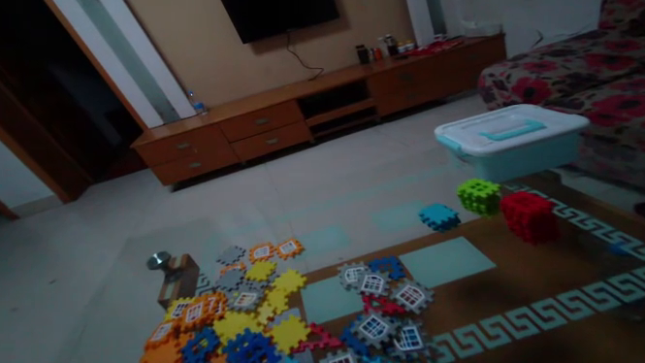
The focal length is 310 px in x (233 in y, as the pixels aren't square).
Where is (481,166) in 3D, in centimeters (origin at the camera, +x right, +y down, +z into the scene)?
(32.6, -4.9, 67.8)

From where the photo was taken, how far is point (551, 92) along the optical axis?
41.78 inches

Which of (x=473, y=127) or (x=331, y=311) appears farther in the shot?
(x=473, y=127)

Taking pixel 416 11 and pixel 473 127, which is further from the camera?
pixel 416 11

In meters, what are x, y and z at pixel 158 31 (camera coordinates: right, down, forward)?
(-1.056, -1.257, 1.657)

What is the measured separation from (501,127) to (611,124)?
0.54m

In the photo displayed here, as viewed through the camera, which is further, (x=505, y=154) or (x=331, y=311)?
(x=505, y=154)

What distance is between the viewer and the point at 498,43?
7.079ft

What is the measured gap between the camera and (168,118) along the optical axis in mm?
2102

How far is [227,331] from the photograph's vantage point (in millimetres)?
542

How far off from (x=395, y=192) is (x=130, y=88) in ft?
6.13

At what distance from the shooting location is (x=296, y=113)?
77.38 inches

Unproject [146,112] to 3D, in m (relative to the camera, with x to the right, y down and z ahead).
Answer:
(-1.263, -0.643, 2.011)

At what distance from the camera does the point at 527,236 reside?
1.843 ft

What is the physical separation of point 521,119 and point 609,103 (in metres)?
0.52

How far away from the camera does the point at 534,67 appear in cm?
111.2

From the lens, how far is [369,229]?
50.38 inches

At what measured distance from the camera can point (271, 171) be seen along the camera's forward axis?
2.04 metres

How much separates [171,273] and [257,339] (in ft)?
1.45

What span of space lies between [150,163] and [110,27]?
114.9 centimetres

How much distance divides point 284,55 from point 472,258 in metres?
2.07

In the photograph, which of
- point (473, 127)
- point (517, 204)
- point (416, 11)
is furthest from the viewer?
point (416, 11)

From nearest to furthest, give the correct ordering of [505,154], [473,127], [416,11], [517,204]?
[517,204], [505,154], [473,127], [416,11]
